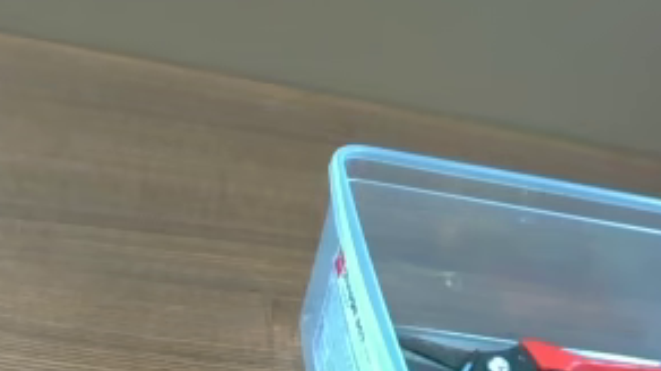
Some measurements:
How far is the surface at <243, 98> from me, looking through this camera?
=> About 0.587m from the camera.
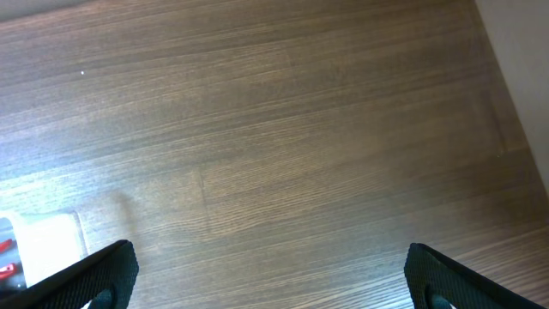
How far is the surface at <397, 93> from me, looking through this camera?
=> About 0.420m from the camera.
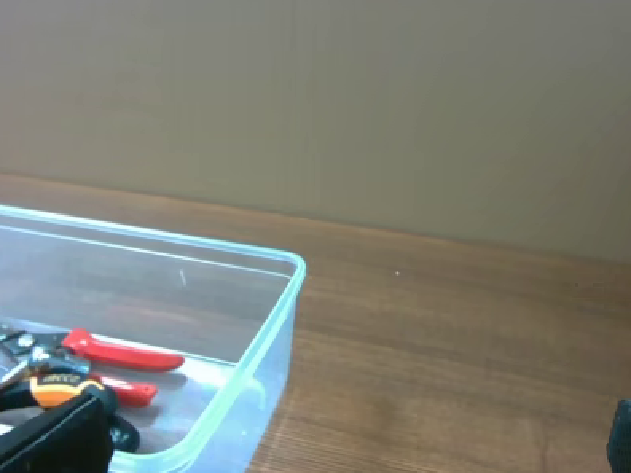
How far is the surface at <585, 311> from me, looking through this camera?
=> About 0.474m from the camera.
